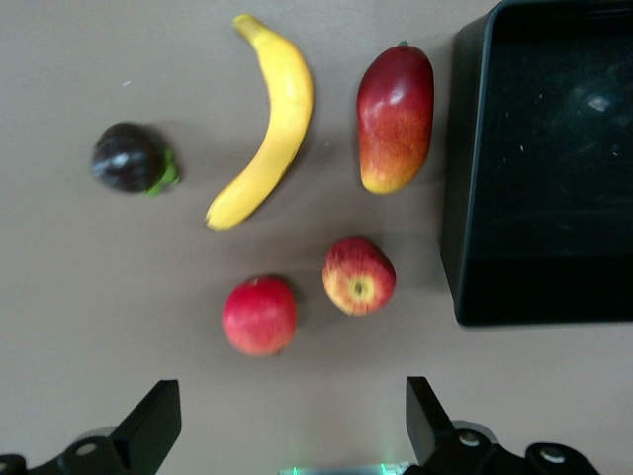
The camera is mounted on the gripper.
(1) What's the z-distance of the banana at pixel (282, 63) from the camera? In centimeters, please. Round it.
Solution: about 31 cm
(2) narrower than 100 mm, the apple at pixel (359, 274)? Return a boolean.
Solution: true
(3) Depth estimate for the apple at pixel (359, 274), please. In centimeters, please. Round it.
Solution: about 36 cm
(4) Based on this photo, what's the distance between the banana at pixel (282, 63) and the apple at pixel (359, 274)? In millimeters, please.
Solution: about 192 mm
